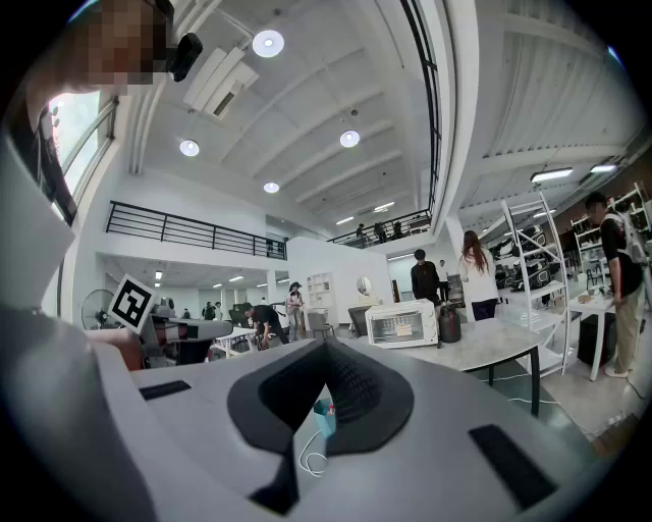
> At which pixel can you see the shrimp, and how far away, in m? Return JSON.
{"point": null, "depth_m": null}
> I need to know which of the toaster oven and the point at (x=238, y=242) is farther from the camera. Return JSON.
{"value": "point at (x=238, y=242)"}
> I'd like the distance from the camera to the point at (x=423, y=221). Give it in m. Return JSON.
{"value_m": 5.30}
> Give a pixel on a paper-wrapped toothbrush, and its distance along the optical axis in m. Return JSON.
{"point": null, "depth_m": null}
